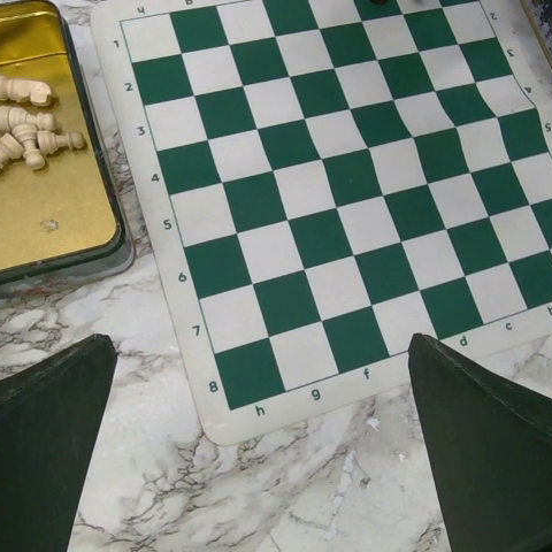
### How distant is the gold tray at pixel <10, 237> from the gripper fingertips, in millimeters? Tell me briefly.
244 millimetres, roughly.

